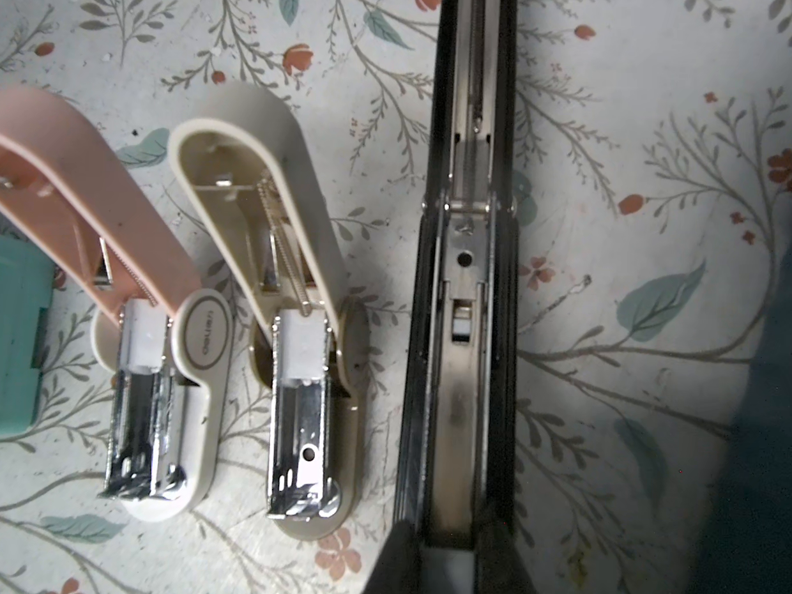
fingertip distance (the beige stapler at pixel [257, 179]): 8.2 centimeters.
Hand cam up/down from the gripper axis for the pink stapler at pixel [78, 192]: Up.
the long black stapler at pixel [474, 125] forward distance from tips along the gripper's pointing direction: 6.7 centimeters.
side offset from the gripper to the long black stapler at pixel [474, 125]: 0.9 centimeters to the right.
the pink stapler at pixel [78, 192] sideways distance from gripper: 7.7 centimeters to the left.
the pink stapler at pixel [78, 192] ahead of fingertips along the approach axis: 3.0 centimeters.
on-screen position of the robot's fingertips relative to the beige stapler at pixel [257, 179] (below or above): Below.
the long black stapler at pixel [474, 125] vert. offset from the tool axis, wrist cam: 7.4 centimeters up.
